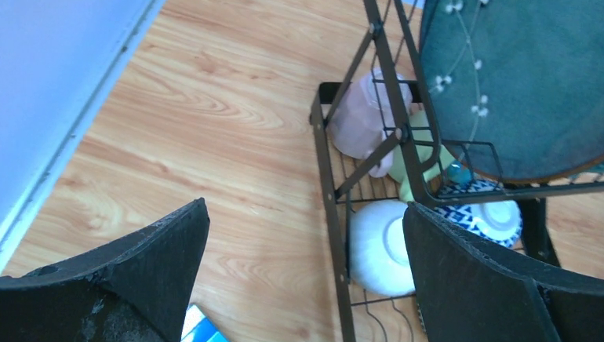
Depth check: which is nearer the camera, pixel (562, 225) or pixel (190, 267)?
Looks like pixel (190, 267).

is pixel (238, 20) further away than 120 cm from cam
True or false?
False.

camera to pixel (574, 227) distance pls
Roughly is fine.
52 cm or so.

